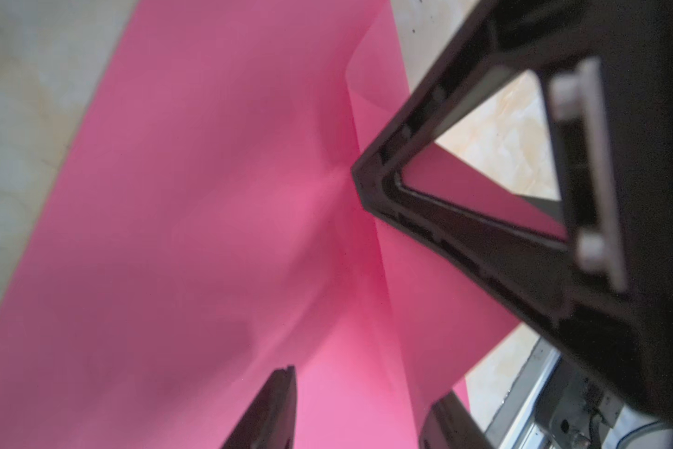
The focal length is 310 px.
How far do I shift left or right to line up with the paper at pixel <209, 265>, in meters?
0.043 m to the left

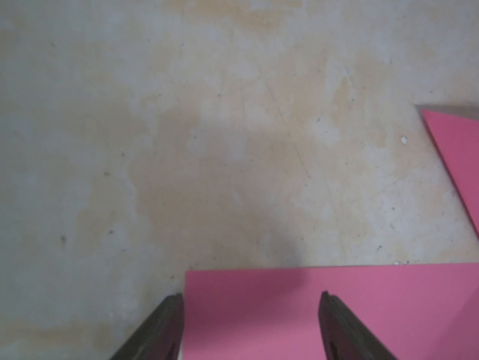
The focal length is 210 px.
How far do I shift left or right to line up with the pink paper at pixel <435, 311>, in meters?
0.108 m to the right

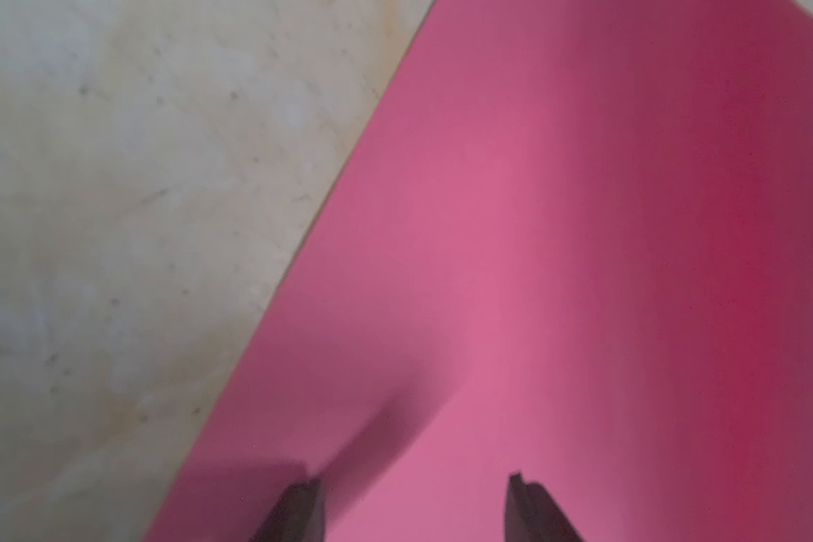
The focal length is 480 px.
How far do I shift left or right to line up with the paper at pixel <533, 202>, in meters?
0.032 m to the right

